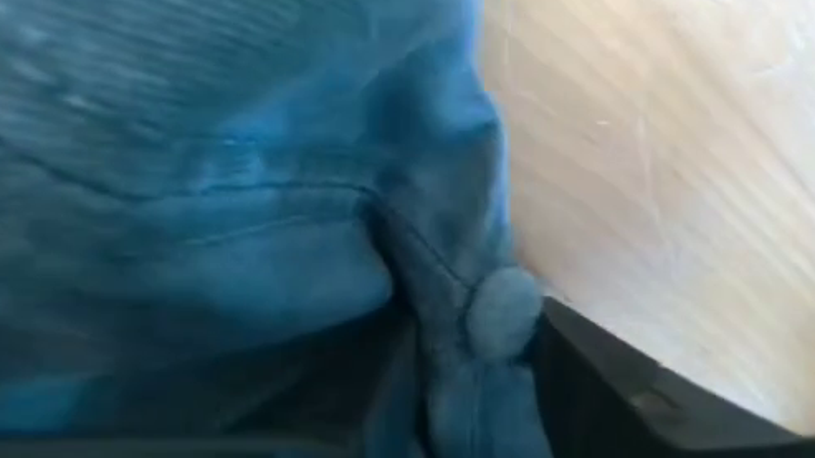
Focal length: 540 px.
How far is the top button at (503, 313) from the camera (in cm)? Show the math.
Actual span ≈ 1.7 cm
Opposite edges: (485, 358), (522, 269)
Span in pixels = √((522 - 485)² + (358 - 269)²) = 96 px
Depth = focal length · actual span / span in pixels = 540 · 1.7 / 96 = 9.6 cm
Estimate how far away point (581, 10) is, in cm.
9.3
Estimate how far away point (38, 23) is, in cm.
7.4
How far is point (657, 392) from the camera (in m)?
0.065
